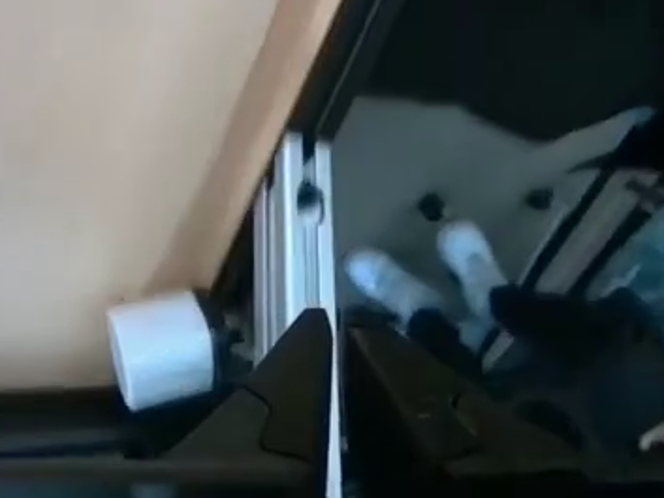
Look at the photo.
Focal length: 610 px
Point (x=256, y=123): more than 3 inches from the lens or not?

Yes

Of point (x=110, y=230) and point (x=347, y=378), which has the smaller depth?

Point (x=347, y=378)

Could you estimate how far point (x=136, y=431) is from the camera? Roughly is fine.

8 inches

